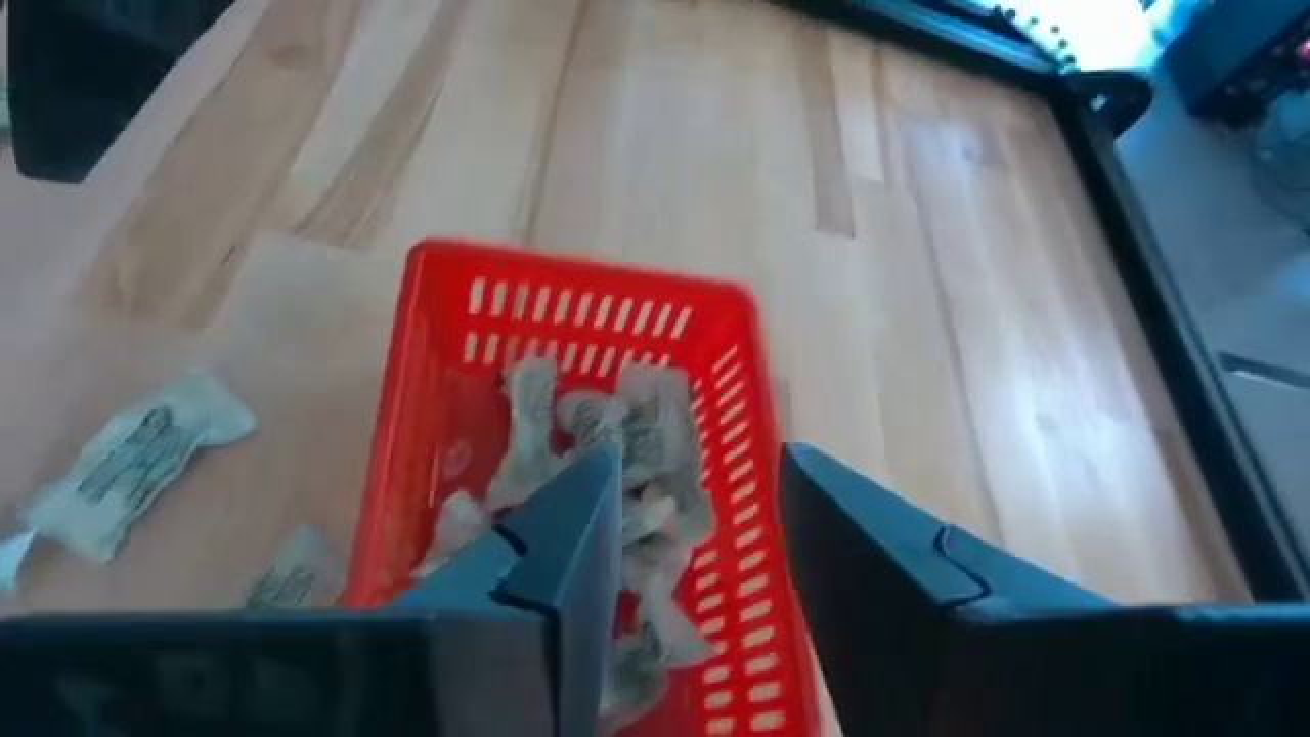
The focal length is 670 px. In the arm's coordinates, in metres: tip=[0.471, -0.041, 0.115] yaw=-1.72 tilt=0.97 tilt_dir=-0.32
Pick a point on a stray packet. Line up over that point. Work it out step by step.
Stray packet: pixel (84, 510)
Where the gripper would land: (587, 636)
Error right in the image ≈ -0.143 m
Error up in the image ≈ 0.021 m
Image right, in the arm's axes = (cos(yaw), sin(yaw)) = (cos(-1.72), sin(-1.72)) = (-0.149, -0.989)
Image up, in the arm's axes = (-sin(yaw), cos(yaw)) = (0.989, -0.149)
Move = error right × image right + error up × image up = -0.143 × (-0.149, -0.989) + 0.021 × (0.989, -0.149) = (0.042, 0.138) m
Goal = tip + move = (0.471, -0.041) + (0.042, 0.138) = (0.513, 0.097) m
Length of the move = √(0.042² + 0.138²) = 0.144 m
Lined up already (within 0.02 m)? 0.144 ≥ 0.02, so no
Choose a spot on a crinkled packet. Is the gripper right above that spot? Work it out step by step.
Crinkled packet: pixel (529, 463)
Where the gripper would land: (587, 636)
Error right in the image ≈ -0.026 m
Error up in the image ≈ 0.049 m
Image right, in the arm's axes = (cos(yaw), sin(yaw)) = (cos(-1.72), sin(-1.72)) = (-0.149, -0.989)
Image up, in the arm's axes = (-sin(yaw), cos(yaw)) = (0.989, -0.149)
Move = error right × image right + error up × image up = -0.026 × (-0.149, -0.989) + 0.049 × (0.989, -0.149) = (0.052, 0.018) m
Goal = tip + move = (0.471, -0.041) + (0.052, 0.018) = (0.523, -0.023) m
Length of the move = √(0.052² + 0.018²) = 0.055 m
Lined up (within 0.02 m)? 0.055 ≥ 0.02, so no
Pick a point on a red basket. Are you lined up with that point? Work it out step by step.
Red basket: pixel (498, 306)
Where the gripper would land: (587, 636)
Error right in the image ≈ -0.042 m
Error up in the image ≈ 0.093 m
Image right, in the arm's axes = (cos(yaw), sin(yaw)) = (cos(-1.72), sin(-1.72)) = (-0.149, -0.989)
Image up, in the arm's axes = (-sin(yaw), cos(yaw)) = (0.989, -0.149)
Move = error right × image right + error up × image up = -0.042 × (-0.149, -0.989) + 0.093 × (0.989, -0.149) = (0.098, 0.028) m
Goal = tip + move = (0.471, -0.041) + (0.098, 0.028) = (0.569, -0.013) m
Length of the move = √(0.098² + 0.028²) = 0.102 m
Lined up (within 0.02 m)? 0.102 ≥ 0.02, so no
